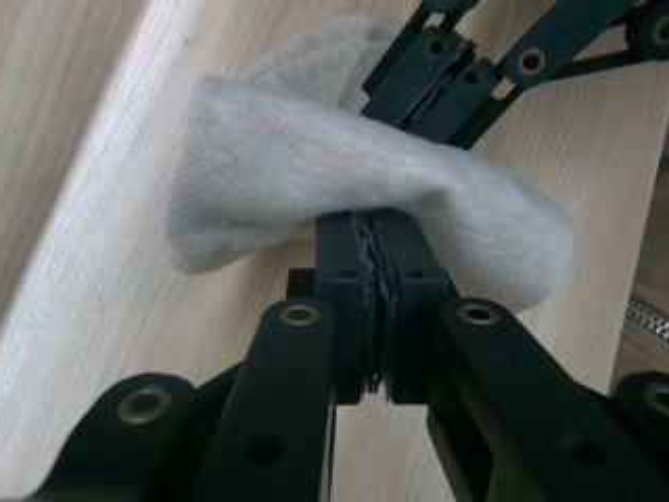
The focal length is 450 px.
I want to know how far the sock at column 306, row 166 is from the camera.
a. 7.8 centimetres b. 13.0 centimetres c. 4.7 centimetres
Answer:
a.
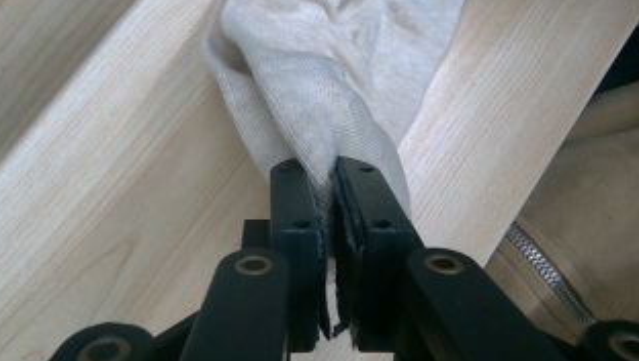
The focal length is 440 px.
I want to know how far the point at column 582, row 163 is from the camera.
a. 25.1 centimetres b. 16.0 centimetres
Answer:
a.
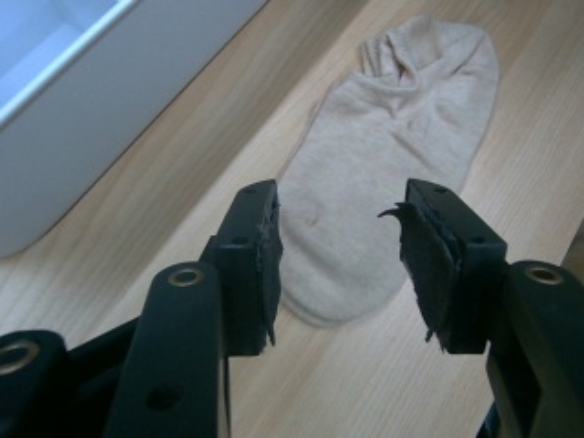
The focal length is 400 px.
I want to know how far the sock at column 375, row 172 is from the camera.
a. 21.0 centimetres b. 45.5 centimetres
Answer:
a.
